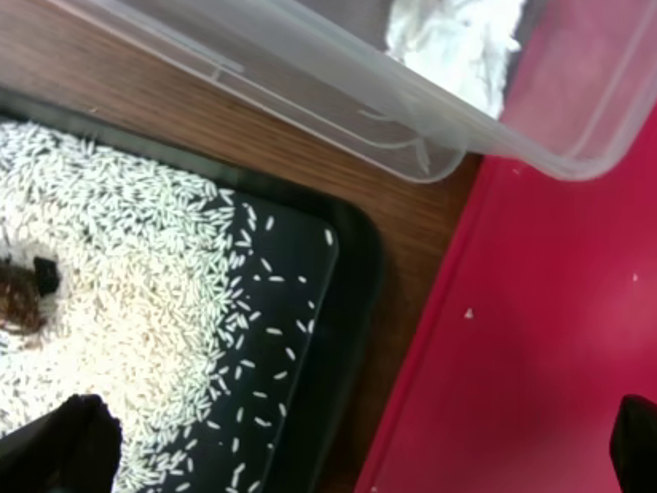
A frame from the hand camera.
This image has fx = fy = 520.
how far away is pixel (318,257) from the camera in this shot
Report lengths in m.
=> 0.245 m or so.
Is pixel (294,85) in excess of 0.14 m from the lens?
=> Yep
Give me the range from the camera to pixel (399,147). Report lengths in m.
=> 0.243 m or so.
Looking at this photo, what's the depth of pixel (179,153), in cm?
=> The depth is 22.0 cm.
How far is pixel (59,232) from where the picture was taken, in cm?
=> It's 22.0 cm away.
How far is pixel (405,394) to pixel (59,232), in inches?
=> I'd say 6.9 in.
